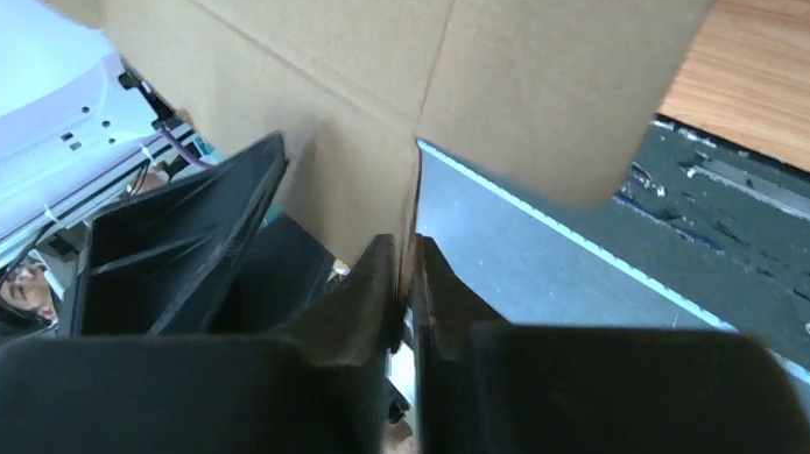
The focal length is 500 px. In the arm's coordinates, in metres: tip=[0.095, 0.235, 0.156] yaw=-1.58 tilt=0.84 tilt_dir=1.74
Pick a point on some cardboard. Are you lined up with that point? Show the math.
Cardboard: pixel (474, 26)
Where the gripper would land if lowered straight down: (417, 209)
Offset right in the image: about -0.009 m, ignoring height (the point only appears right of the landing spot because of the viewpoint)
Offset up in the image: about 0.049 m
Image right, in the arm's axes = (cos(yaw), sin(yaw)) = (cos(-1.58), sin(-1.58)) = (-0.009, -1.000)
Image up, in the arm's axes = (-sin(yaw), cos(yaw)) = (1.000, -0.009)
Move = offset right * image right + offset up * image up = -0.009 * (-0.009, -1.000) + 0.049 * (1.000, -0.009) = (0.049, 0.009) m
New position = tip + move = (0.095, 0.235) + (0.049, 0.009) = (0.144, 0.244) m
Length of the move = sqrt(0.049^2 + 0.009^2) = 0.050 m
Lined up (within 0.02 m)? 0.050 >= 0.02, so no
